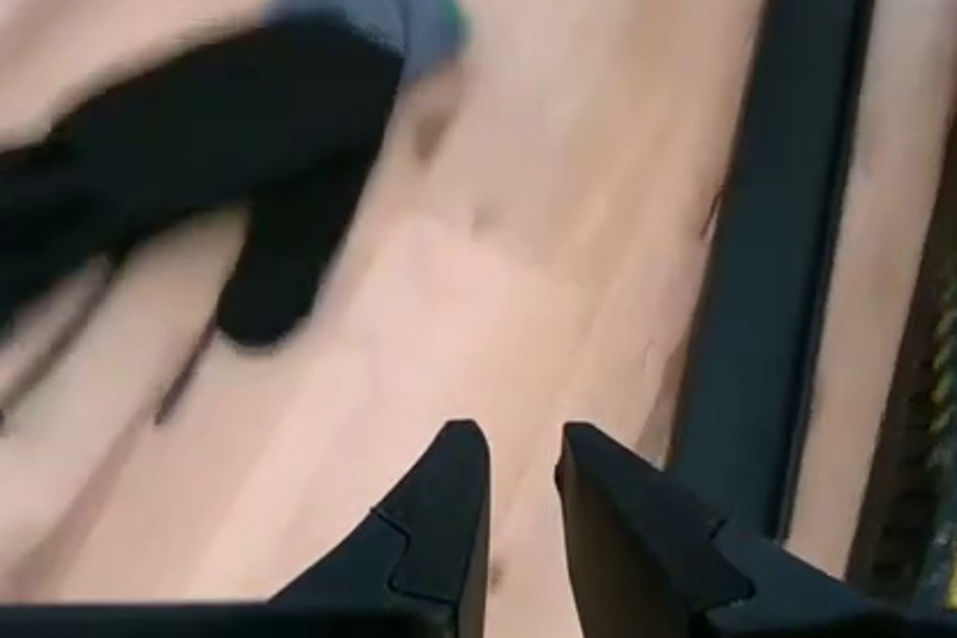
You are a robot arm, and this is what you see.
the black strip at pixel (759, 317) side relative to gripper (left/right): right
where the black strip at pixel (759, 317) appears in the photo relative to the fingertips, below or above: above
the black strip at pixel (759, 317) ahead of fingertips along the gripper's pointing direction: 19.5cm
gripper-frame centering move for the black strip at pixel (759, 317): right by 11.0cm; down by 4.4cm
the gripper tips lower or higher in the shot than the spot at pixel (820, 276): lower
